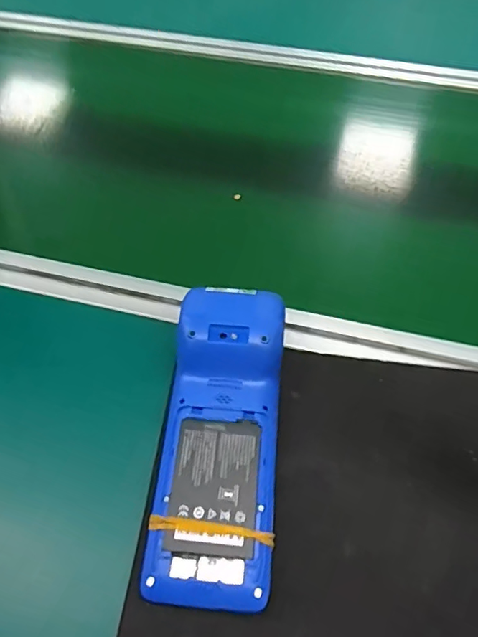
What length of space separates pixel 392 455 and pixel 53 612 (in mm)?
374

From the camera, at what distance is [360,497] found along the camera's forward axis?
363mm

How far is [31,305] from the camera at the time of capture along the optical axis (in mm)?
487

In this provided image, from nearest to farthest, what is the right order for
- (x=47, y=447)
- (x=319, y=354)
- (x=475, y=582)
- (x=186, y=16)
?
(x=475, y=582)
(x=319, y=354)
(x=47, y=447)
(x=186, y=16)

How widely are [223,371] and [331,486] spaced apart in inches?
4.49

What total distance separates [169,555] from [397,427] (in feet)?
0.639

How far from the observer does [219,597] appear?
30.8cm

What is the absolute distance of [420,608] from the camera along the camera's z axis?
0.323 meters

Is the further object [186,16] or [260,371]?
[186,16]

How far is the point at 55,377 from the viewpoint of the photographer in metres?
0.515

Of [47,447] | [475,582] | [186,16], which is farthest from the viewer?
[186,16]

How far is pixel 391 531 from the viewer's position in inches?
13.80

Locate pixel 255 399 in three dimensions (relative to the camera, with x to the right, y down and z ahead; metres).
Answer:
(0.012, 0.060, 0.375)

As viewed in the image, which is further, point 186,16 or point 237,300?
point 186,16

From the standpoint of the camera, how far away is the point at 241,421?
372 millimetres

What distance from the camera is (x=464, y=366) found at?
426mm

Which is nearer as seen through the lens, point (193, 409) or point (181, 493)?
point (181, 493)

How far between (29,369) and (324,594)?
33.6cm

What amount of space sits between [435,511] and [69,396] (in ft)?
1.178

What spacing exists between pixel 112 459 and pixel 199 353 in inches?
9.39

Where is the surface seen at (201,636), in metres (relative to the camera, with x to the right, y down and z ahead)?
(-0.023, 0.197, 0.311)

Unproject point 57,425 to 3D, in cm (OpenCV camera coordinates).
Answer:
(-18.6, 11.0, 51.9)

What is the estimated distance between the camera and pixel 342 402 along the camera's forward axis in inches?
15.86
